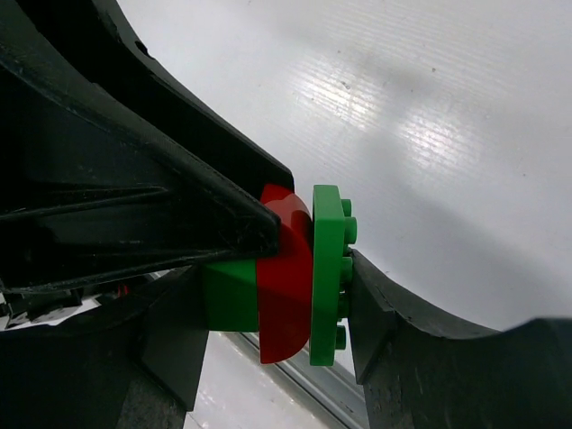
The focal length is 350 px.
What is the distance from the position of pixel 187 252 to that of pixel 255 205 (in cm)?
2.6

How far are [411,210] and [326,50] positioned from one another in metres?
0.170

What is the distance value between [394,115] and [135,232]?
10.25 inches

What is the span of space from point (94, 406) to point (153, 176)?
0.058 metres

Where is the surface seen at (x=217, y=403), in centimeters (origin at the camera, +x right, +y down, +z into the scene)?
(-8.5, 23.6, 44.2)

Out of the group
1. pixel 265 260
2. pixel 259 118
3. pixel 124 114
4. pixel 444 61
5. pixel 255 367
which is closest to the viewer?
pixel 124 114

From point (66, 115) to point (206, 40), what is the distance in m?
0.354

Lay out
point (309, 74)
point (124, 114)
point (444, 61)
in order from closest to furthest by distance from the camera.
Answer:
1. point (124, 114)
2. point (444, 61)
3. point (309, 74)

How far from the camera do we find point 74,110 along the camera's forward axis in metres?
0.088

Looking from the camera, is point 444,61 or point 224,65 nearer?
point 444,61

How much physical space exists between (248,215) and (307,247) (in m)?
0.024

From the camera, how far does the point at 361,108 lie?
0.320m

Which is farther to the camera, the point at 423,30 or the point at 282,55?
the point at 282,55

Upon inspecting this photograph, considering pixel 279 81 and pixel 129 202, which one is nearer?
pixel 129 202

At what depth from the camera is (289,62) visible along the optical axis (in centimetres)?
35.1

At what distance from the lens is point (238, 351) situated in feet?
1.358

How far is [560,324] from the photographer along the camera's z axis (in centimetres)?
3.4

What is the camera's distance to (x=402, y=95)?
30.2 centimetres

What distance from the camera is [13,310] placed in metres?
0.359

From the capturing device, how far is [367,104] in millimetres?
317

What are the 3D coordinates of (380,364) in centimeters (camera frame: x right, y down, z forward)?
(2.3, 3.6, 8.5)

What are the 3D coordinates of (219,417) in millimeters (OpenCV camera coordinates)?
(-84, 256, 446)

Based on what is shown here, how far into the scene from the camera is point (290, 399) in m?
0.384
